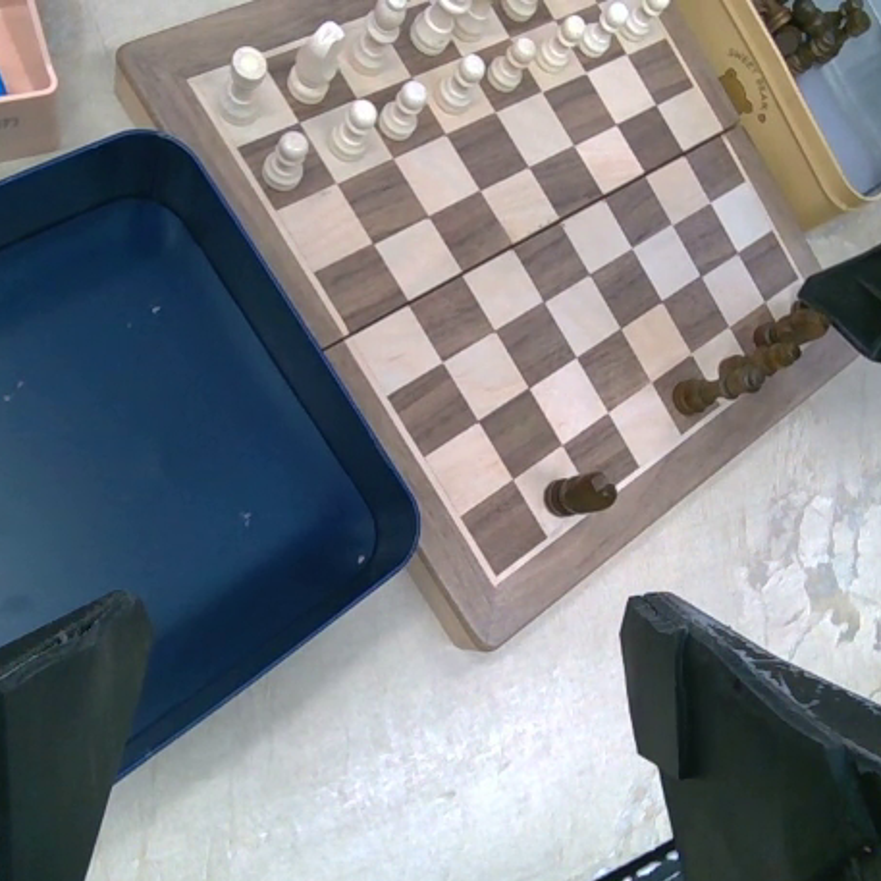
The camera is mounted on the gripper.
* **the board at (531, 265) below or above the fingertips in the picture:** Above.
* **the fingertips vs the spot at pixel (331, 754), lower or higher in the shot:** Higher.
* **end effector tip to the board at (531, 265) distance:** 26.6 cm.
